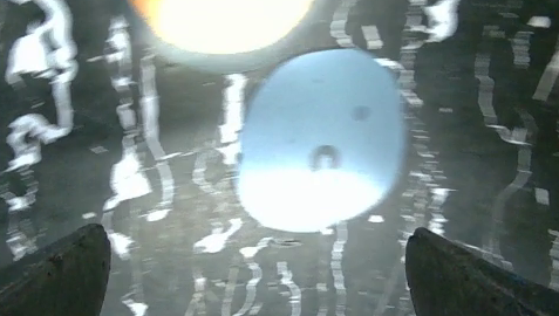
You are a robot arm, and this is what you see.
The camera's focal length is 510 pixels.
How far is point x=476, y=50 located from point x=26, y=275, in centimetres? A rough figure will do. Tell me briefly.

Between point x=476, y=50 and point x=26, y=275, the distance is 22 centimetres.

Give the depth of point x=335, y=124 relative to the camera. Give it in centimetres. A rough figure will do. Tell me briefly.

The camera is separated from point x=335, y=124 by 24 centimetres.

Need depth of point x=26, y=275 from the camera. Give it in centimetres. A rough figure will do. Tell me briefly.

Point x=26, y=275 sits 10 centimetres from the camera.

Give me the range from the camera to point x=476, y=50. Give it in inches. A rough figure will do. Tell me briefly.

Looking through the camera, point x=476, y=50 is about 10 inches away.

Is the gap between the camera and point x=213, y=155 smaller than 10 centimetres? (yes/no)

no

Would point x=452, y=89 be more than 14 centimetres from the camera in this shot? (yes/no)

yes

